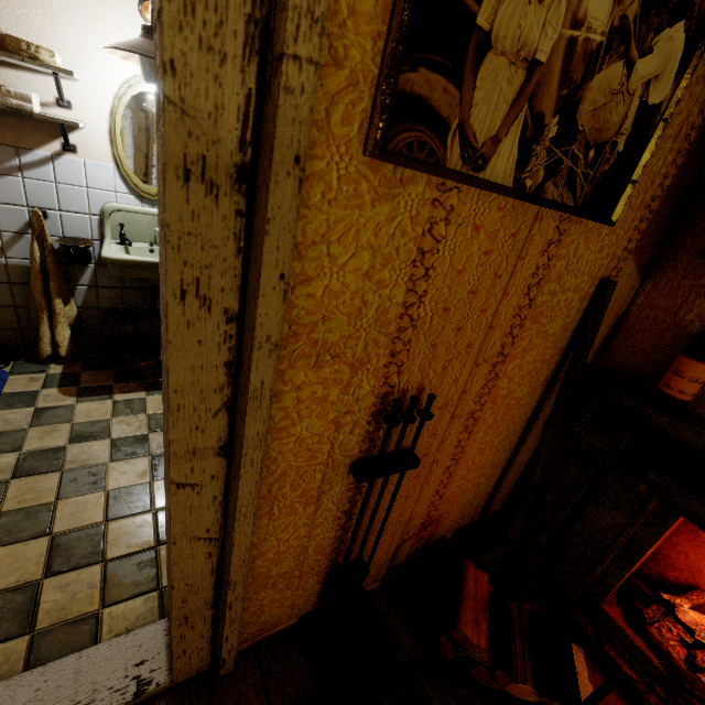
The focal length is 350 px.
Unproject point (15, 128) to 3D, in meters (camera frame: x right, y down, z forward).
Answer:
(-2.13, -1.42, 2.24)

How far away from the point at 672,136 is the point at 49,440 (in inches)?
127

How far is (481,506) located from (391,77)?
1.93 m

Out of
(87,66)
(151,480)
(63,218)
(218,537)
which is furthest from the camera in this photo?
(63,218)

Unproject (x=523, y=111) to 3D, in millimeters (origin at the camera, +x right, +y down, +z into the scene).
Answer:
(390, -548, 803)

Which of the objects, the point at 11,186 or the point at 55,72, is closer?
the point at 55,72

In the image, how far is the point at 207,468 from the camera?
2.84 ft

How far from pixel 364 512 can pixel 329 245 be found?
1.03 metres

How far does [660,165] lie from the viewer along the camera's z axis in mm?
1162

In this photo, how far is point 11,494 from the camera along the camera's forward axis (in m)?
1.77

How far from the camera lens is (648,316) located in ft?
4.90

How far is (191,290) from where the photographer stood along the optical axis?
0.64 metres

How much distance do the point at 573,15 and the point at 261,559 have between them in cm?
165

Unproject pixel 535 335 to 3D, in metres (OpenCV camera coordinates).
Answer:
(0.68, -0.06, 1.31)

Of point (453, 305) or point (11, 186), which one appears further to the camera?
point (11, 186)

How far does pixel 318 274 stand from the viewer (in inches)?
30.1

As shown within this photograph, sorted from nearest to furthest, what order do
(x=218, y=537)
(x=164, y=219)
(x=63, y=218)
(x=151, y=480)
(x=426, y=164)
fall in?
(x=164, y=219) → (x=426, y=164) → (x=218, y=537) → (x=151, y=480) → (x=63, y=218)

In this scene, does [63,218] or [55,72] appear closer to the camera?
[55,72]

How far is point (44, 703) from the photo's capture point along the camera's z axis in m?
1.16

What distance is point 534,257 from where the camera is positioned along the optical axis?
1.08 metres

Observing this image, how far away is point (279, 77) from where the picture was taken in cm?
52

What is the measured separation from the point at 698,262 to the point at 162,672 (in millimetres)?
2523

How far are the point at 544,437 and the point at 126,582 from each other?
1.94 meters
